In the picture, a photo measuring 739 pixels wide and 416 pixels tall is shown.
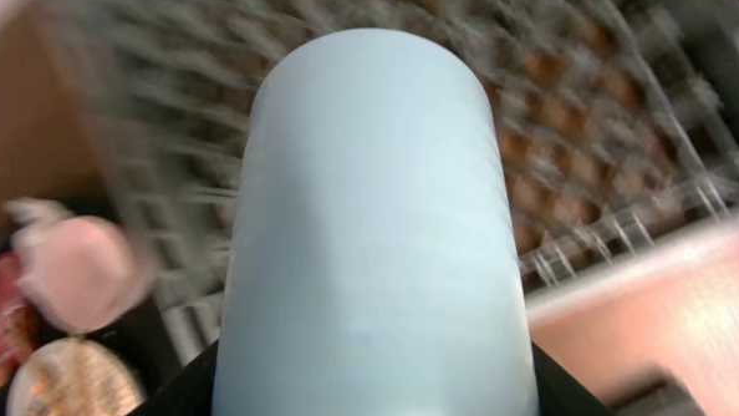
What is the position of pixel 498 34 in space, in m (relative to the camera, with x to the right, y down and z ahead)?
(0.120, -0.162, 0.377)

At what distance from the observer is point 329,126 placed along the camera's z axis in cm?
7.9

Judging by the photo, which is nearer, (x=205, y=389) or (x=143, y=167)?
(x=205, y=389)

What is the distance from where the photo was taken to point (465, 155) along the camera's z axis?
8.2 centimetres

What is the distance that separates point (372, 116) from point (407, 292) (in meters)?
0.034

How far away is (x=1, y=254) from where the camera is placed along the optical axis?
0.476 metres

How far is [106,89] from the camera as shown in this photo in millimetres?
381

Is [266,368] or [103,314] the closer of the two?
[266,368]

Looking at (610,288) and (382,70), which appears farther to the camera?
(610,288)

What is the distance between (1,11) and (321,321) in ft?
2.297

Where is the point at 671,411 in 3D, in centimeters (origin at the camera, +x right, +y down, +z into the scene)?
(25.7, 17.3, 34.4)

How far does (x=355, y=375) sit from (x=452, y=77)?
65mm

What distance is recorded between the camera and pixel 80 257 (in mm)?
457

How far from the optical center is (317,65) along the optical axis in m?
0.089

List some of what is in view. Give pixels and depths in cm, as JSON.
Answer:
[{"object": "small light-blue cup", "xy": [373, 237], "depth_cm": 6.7}]

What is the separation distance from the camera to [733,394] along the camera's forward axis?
1.120 ft

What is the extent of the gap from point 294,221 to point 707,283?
0.415 m

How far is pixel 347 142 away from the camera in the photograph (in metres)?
0.076
